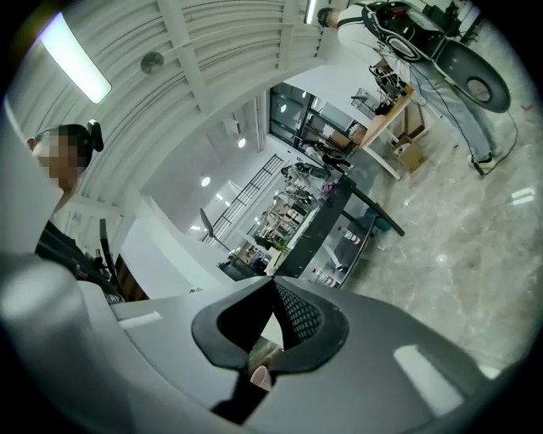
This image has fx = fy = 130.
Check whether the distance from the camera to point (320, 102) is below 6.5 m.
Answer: yep
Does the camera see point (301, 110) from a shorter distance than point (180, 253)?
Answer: nope
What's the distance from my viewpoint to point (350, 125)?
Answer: 3.75 m, roughly.
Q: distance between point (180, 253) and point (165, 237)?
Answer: It's about 0.24 m.
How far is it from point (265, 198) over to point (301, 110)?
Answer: They're about 4.62 m apart.
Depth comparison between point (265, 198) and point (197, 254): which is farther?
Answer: Point (265, 198) is more distant.
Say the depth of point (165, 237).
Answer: Approximately 1.07 m.
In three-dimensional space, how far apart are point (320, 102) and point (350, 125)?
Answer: That's roughly 1.43 m.
